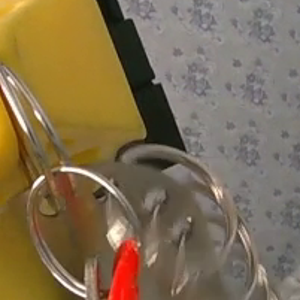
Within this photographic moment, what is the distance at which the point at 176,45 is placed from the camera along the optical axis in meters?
0.785

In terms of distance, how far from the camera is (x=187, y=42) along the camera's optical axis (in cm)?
78.8

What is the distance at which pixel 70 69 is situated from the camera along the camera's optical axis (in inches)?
3.65

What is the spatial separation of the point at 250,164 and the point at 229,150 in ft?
0.134

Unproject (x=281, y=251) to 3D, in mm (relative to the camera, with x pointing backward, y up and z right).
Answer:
(-900, -154, 197)

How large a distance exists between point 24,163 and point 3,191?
0.036ft

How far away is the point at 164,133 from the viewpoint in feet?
0.545

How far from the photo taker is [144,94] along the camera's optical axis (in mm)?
167

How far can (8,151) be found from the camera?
81 millimetres

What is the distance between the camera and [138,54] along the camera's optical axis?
170 millimetres

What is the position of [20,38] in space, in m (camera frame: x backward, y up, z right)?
(-0.083, 0.016, -0.019)

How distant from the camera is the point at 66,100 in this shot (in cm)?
9.0

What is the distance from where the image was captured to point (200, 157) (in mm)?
828

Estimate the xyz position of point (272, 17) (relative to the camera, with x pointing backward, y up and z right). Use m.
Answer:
(-0.813, 0.181, 0.165)
